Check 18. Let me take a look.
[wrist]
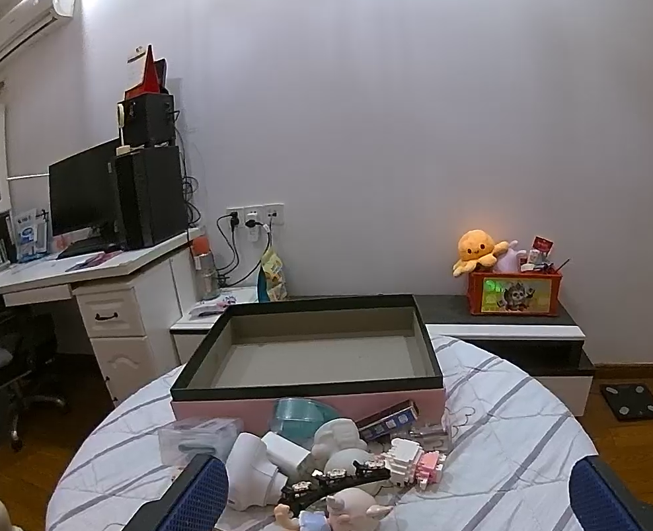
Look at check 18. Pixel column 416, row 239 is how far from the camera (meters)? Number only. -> 1.56
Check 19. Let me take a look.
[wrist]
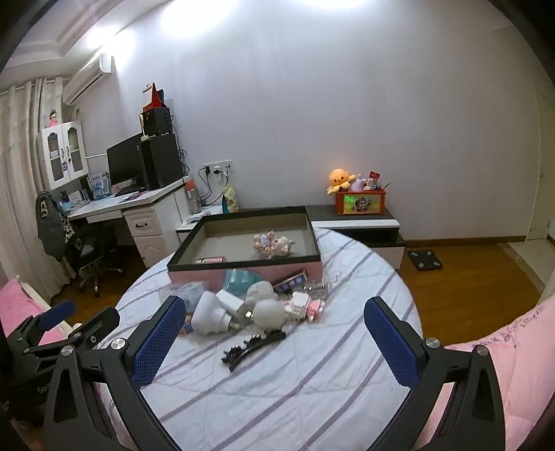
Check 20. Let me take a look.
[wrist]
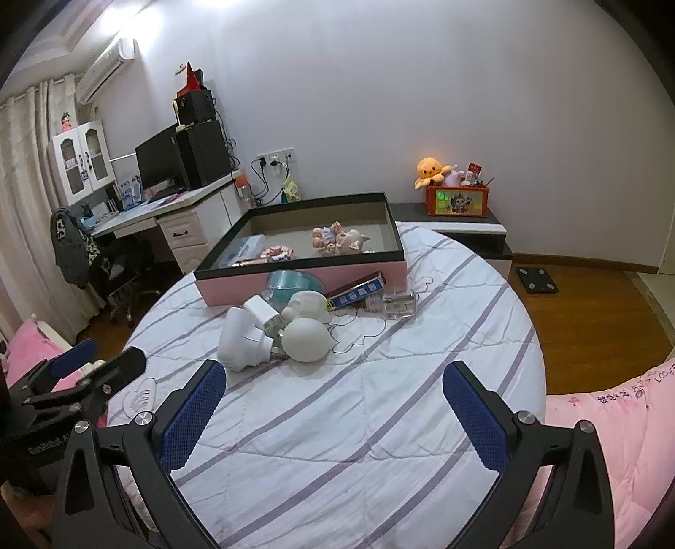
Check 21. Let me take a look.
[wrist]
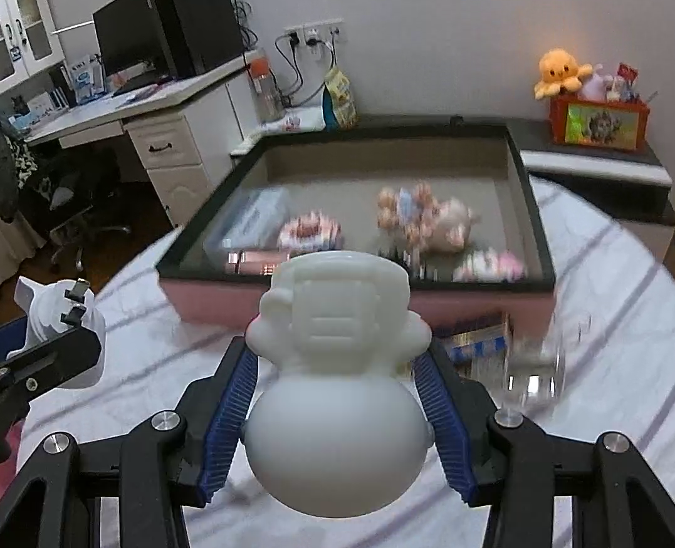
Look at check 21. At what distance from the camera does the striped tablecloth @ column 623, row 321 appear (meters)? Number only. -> 0.22
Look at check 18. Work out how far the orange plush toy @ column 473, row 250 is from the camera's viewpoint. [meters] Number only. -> 1.35
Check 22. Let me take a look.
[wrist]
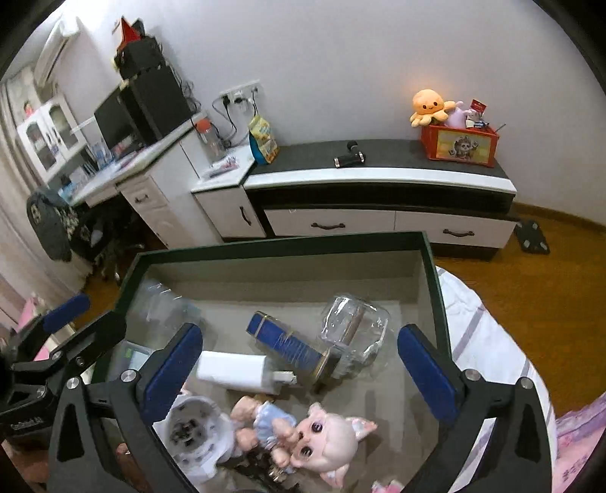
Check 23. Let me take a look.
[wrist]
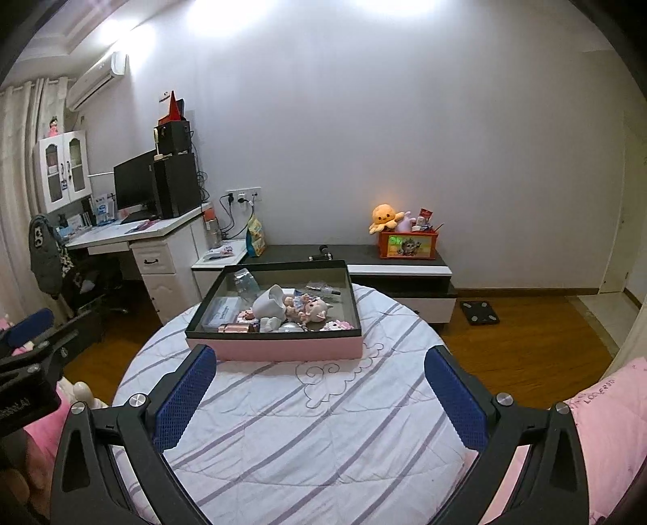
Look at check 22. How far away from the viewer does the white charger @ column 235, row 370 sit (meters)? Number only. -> 0.13
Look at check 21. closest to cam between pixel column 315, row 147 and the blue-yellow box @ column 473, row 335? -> blue-yellow box @ column 473, row 335
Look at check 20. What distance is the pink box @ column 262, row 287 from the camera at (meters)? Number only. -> 0.32
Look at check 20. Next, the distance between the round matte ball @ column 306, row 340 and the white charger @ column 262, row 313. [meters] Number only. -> 0.06
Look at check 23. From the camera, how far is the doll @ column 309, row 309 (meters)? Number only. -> 0.43
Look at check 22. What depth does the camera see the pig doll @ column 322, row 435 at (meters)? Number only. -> 0.10
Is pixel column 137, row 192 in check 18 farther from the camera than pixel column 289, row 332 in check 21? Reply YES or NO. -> YES
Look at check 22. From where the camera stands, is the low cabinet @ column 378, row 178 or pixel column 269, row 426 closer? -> pixel column 269, row 426
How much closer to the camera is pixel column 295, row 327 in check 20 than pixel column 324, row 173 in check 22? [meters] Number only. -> 0.63
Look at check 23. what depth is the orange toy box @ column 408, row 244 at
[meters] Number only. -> 1.32
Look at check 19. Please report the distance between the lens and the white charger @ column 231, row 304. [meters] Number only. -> 0.30
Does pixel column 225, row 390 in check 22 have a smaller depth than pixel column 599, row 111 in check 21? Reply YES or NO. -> YES
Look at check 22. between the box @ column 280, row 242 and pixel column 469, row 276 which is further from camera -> pixel column 469, row 276
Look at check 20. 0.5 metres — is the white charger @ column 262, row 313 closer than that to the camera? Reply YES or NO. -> YES
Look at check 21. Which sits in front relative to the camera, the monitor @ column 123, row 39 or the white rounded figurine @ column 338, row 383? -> white rounded figurine
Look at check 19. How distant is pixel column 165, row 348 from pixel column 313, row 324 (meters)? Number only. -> 0.24
